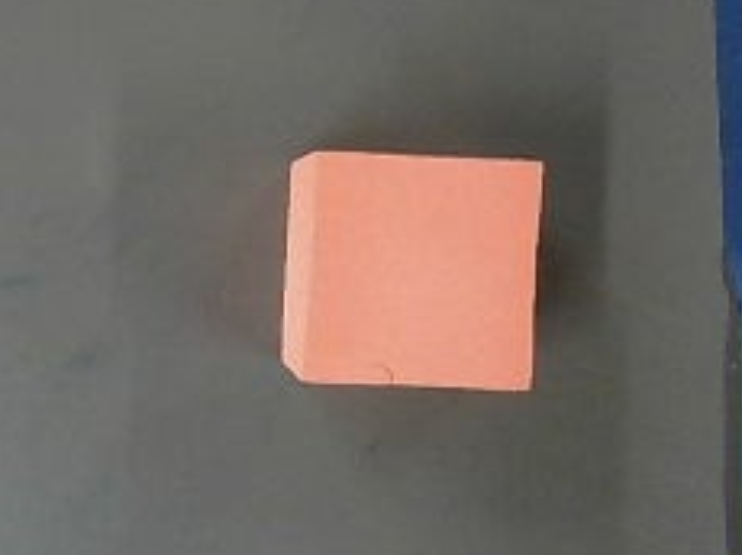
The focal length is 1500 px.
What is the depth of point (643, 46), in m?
0.448
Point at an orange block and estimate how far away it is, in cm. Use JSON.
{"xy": [411, 253], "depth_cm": 38.5}
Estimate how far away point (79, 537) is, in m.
0.447
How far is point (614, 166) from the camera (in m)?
0.448
